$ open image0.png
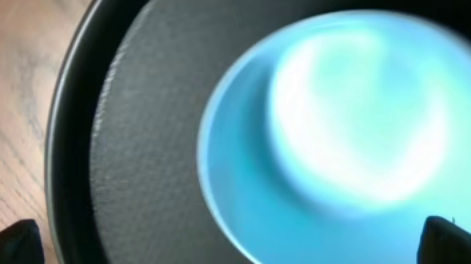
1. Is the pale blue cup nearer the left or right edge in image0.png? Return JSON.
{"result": "right"}
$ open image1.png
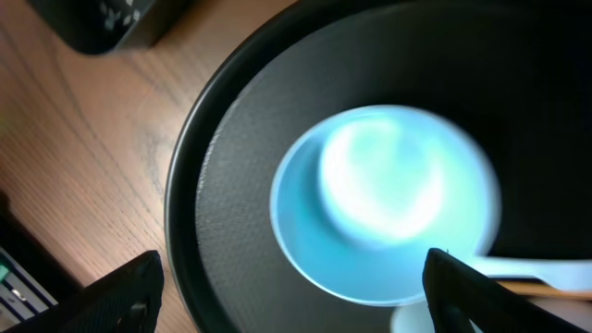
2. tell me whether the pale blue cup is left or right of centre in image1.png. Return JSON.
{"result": "right"}
